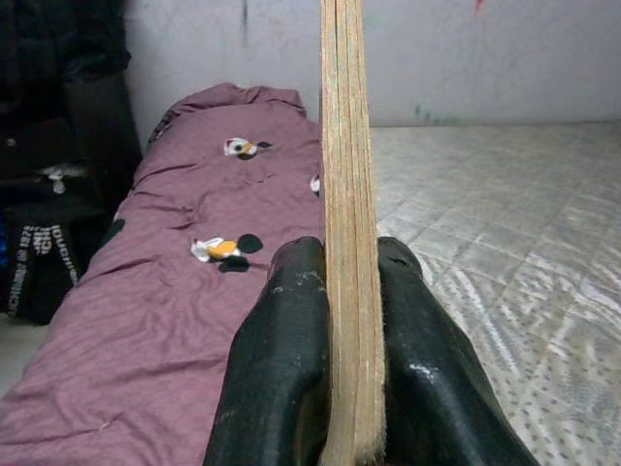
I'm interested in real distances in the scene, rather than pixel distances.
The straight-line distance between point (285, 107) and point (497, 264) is 31.5 inches.
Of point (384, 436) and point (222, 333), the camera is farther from point (222, 333).
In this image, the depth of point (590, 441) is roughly 17.9 inches.
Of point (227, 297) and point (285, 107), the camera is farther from point (285, 107).
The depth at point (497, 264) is 28.8 inches.
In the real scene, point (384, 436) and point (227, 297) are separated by 23.2 inches, point to point.
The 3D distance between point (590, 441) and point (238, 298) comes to 19.2 inches.
